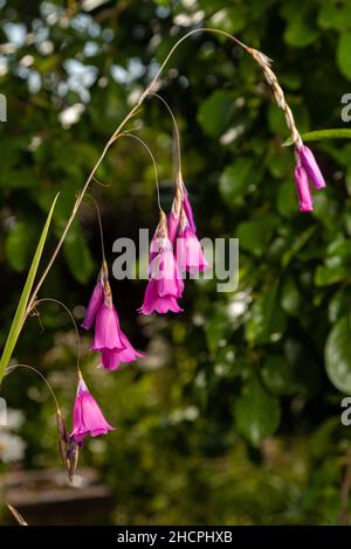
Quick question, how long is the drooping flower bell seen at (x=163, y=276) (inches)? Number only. 2.1
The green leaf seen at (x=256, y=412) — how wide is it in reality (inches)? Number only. 1.3
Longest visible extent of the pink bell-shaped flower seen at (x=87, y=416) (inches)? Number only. 1.3
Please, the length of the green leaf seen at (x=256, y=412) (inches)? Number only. 2.0
